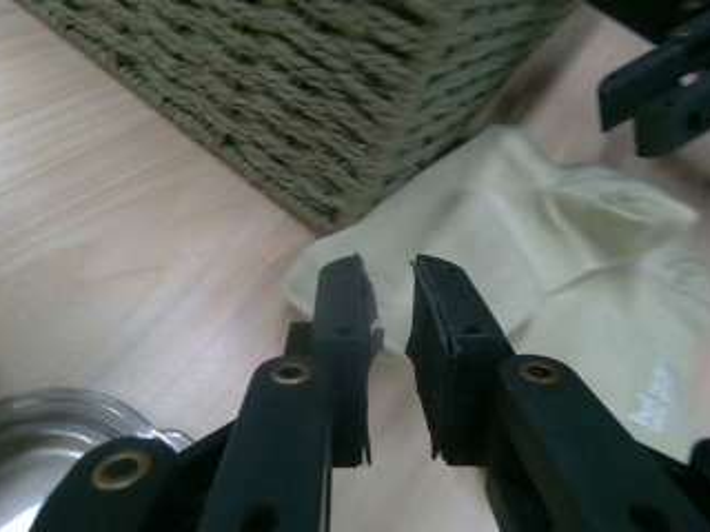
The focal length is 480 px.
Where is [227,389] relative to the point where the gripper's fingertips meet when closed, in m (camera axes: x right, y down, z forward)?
(-0.043, 0.028, 0.023)

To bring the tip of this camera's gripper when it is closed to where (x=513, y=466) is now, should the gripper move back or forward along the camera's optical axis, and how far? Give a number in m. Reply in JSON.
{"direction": "back", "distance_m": 0.043}

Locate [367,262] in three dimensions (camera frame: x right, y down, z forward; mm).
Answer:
(4, -1, 172)

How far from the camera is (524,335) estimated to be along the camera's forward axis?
0.17 metres

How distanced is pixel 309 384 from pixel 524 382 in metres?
0.03

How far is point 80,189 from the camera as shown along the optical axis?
157 mm

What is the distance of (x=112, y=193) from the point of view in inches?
6.29

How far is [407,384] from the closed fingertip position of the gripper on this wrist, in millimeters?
51

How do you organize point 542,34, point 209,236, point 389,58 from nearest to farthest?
point 389,58, point 209,236, point 542,34

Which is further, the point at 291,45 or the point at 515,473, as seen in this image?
the point at 291,45

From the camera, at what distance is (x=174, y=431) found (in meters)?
0.12

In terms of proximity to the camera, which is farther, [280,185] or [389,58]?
[280,185]

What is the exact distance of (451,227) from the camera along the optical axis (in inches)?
7.50

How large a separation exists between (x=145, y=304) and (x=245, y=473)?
10.3cm

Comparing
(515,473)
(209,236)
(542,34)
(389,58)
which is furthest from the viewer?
(542,34)

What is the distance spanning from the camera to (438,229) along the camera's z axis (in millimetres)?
189

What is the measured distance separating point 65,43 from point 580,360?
235 millimetres

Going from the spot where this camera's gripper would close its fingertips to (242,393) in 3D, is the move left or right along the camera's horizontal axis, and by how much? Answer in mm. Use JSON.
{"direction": "left", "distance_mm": 39}

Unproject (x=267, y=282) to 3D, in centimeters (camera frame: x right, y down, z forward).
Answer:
(-2.9, 0.6, 16.0)

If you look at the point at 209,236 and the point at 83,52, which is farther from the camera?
the point at 83,52

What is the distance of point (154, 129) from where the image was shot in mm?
182

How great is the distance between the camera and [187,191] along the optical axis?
170 mm

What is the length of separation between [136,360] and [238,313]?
32 millimetres

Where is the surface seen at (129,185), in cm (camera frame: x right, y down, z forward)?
(-7.8, -2.8, 16.4)

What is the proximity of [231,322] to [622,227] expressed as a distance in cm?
16.4

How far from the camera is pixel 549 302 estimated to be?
0.18 meters
